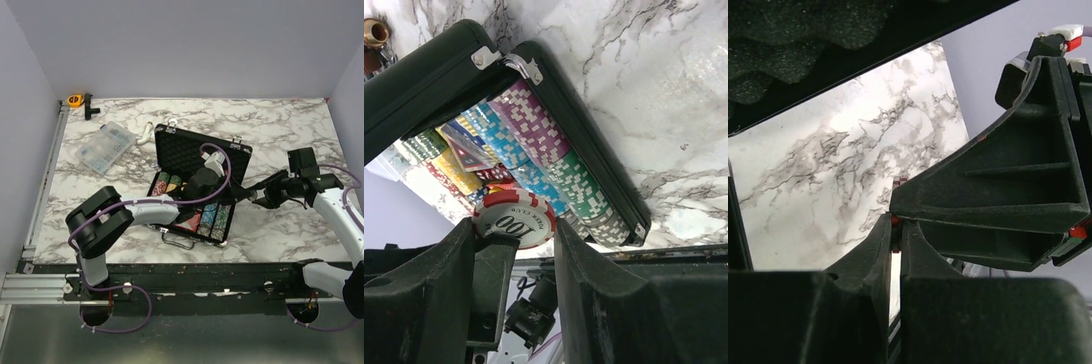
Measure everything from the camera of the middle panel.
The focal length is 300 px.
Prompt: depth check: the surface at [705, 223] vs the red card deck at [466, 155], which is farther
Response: Farther: the red card deck at [466, 155]

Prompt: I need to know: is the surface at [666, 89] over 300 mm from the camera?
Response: no

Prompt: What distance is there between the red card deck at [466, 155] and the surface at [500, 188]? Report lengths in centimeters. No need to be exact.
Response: Best guess: 6 cm.

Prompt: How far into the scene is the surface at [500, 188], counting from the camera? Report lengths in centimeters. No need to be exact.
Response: Its depth is about 37 cm.

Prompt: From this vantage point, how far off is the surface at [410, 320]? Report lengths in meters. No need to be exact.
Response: The camera is 0.05 m from the surface at [410, 320].

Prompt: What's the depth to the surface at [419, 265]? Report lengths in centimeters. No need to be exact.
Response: Its depth is about 8 cm.

